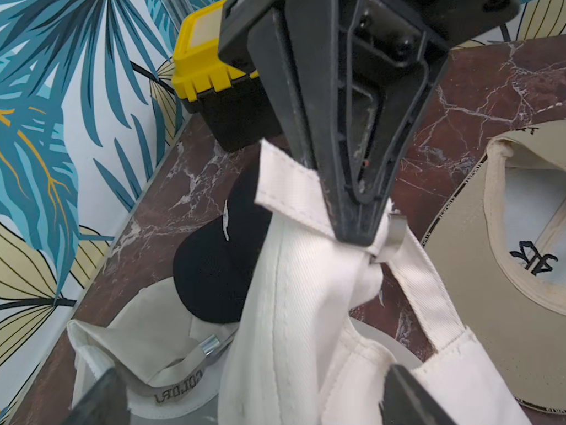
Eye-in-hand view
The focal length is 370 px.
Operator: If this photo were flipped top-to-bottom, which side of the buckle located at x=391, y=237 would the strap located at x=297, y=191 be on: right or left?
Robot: left
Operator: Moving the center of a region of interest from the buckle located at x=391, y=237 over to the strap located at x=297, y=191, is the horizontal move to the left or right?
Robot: left
